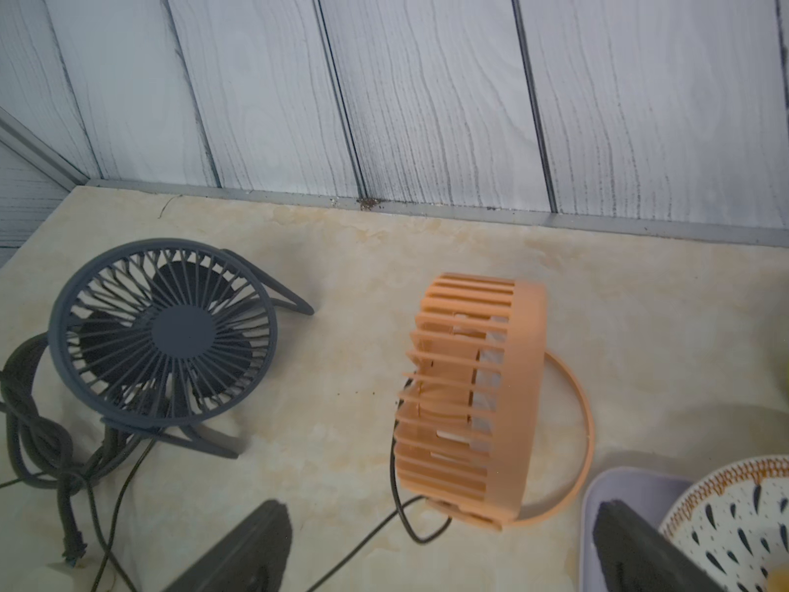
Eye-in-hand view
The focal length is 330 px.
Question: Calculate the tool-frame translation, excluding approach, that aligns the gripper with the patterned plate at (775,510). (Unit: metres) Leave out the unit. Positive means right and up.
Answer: 0.202, -0.102

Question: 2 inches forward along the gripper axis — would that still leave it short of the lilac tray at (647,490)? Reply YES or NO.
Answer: YES

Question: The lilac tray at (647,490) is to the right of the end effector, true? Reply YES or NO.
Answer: YES

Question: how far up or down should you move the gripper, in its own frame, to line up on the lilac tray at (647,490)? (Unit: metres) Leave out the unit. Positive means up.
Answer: -0.115

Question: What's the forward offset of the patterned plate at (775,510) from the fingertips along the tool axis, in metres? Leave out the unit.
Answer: 0.071

